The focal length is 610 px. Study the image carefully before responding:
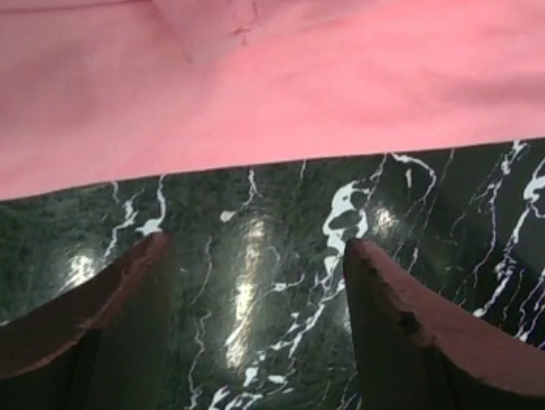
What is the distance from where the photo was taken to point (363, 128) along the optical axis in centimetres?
24.4

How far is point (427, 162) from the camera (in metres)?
0.281

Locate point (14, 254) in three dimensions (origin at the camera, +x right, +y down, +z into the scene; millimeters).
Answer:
(-89, 17, 209)

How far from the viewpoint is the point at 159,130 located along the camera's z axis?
19.9cm

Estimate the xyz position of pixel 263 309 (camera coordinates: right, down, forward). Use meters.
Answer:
(-0.004, 0.049, 0.290)

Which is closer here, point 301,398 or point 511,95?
point 511,95

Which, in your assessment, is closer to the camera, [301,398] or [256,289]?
[256,289]

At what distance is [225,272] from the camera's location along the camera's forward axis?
0.860ft

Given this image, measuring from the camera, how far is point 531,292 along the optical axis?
16.20 inches

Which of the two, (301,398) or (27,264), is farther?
(301,398)

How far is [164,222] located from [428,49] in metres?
0.122

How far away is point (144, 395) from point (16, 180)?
9.1 centimetres

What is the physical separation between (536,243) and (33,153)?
0.307 m

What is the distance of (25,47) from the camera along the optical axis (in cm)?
15.8

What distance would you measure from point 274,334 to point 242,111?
0.136 m

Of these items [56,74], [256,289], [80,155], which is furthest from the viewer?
[256,289]

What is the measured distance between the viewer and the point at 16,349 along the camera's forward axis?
7.7 centimetres

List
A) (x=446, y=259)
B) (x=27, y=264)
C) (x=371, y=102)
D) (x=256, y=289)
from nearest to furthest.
(x=27, y=264) → (x=371, y=102) → (x=256, y=289) → (x=446, y=259)

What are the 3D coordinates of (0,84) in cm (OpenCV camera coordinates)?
(-7.3, -3.2, 16.0)

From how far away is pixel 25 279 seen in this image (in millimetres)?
217

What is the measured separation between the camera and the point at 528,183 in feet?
1.083

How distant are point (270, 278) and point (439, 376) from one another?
8.11 inches
